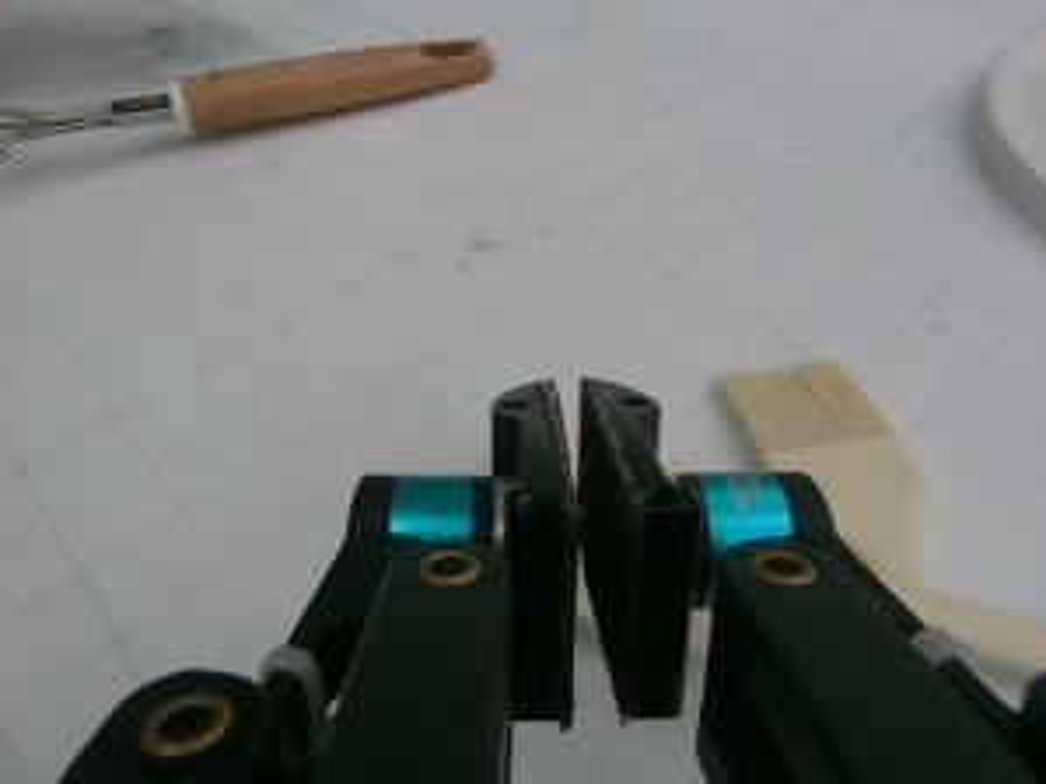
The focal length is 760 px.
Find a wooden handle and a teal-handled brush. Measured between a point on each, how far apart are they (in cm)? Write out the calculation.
Wooden handle: pixel (239, 96), depth ≈ 27.4 cm
Teal-handled brush: pixel (816, 428), depth ≈ 16.8 cm
Offset across the image ≈ 20.2 cm
Depth offset = 27.4 − 16.8 = 10.6 cm
Distance = √(offset across the image² + depth offset²) = √(20.2² + 10.6²) = 22.8 cm
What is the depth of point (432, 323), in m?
0.207
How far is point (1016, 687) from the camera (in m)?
0.129
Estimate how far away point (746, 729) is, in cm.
6.6
